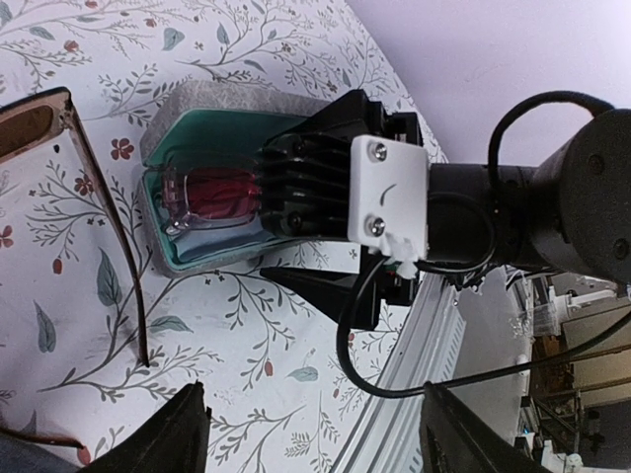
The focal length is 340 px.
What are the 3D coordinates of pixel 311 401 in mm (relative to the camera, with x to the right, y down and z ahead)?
(-3, 124, 232)

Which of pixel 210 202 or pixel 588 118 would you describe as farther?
pixel 588 118

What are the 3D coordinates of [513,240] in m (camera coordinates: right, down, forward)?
(0.100, 0.002, 0.150)

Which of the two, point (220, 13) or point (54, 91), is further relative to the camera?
point (220, 13)

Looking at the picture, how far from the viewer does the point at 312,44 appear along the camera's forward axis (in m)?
0.386

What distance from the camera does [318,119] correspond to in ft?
0.593

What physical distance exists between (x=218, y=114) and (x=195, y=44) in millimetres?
161

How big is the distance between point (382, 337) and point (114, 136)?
28.4 cm

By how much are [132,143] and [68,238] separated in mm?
76

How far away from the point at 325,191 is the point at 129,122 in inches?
6.47

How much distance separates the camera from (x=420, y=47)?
1.831 feet

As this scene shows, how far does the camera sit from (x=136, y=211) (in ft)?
0.599

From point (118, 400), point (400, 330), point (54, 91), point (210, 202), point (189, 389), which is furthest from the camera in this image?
point (400, 330)

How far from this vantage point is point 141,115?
19.9cm

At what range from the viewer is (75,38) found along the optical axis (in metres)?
0.169

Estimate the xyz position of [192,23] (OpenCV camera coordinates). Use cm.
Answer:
(-11.3, -19.5, 25.2)

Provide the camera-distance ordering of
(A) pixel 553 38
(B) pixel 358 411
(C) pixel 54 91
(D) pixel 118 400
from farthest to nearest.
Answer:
(A) pixel 553 38, (B) pixel 358 411, (D) pixel 118 400, (C) pixel 54 91

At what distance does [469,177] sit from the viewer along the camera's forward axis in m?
0.159

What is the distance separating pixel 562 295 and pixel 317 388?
131.5 centimetres

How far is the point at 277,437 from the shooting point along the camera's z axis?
0.665 ft

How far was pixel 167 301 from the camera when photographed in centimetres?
18.2

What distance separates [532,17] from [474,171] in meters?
0.538

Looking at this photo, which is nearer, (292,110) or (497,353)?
(292,110)
